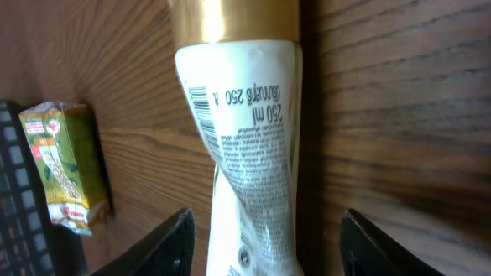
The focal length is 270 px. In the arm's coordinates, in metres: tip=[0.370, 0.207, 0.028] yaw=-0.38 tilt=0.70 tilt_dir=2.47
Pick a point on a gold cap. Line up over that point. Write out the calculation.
Gold cap: at (233, 7)
Spot straight below the gripper: (265, 223)
Error right in the image ~ -0.010 m
Error up in the image ~ 0.071 m
Image right, in the arm's axes = (cos(yaw), sin(yaw)) = (cos(-0.38), sin(-0.38)) = (0.929, -0.371)
Image up, in the arm's axes = (-sin(yaw), cos(yaw)) = (0.371, 0.929)
Move = error right * image right + error up * image up = -0.010 * (0.929, -0.371) + 0.071 * (0.371, 0.929) = (0.017, 0.070) m
Goal = tip + move = (0.370, 0.207) + (0.017, 0.070) = (0.387, 0.277) m
Distance to move = sqrt(0.017**2 + 0.070**2) = 0.072 m
Lined up already (within 0.02 m)? 0.072 >= 0.02, so no
